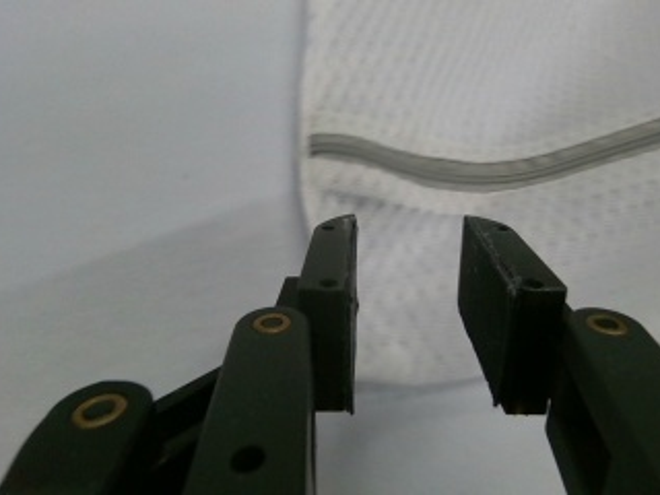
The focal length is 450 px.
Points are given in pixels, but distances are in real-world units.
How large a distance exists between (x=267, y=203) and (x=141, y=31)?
7.1 cm

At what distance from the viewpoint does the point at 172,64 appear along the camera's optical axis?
0.150 meters

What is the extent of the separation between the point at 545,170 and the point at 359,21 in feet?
0.320

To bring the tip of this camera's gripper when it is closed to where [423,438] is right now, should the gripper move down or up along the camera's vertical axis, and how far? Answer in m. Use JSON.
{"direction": "down", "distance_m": 0.055}

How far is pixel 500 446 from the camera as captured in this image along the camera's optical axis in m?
0.135

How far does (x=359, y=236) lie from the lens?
0.144 meters

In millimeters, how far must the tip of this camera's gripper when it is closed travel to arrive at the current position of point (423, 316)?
31

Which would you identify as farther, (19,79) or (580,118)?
(580,118)

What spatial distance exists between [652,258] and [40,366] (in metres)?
0.219

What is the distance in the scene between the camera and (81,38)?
0.144m

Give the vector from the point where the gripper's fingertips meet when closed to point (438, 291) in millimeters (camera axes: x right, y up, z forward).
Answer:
(16, -12, 29)

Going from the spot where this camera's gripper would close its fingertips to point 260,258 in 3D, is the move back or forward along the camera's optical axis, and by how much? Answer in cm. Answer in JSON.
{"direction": "forward", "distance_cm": 2.5}

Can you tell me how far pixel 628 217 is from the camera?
0.597 feet

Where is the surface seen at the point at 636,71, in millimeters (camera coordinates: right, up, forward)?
(157, 91, 217)

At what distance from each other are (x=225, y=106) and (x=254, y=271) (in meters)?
0.057

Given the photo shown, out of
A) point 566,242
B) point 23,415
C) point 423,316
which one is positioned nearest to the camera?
point 23,415

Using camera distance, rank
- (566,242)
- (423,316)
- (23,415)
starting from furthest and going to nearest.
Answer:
(566,242) → (423,316) → (23,415)

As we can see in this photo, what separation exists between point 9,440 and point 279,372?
0.279 ft

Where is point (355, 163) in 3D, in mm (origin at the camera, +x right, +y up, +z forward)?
(9, 29, 155)

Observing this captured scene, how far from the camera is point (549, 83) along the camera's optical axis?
19.8 cm

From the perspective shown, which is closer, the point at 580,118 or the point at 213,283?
the point at 213,283

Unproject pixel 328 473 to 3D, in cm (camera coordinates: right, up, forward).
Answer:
(0.0, -6.2, 12.3)

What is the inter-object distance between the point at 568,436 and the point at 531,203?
4.90 inches

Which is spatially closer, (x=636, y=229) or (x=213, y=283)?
(x=213, y=283)

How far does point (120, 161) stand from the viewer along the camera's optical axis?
0.441 ft

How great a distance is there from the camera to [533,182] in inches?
6.98

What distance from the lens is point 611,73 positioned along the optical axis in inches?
8.34
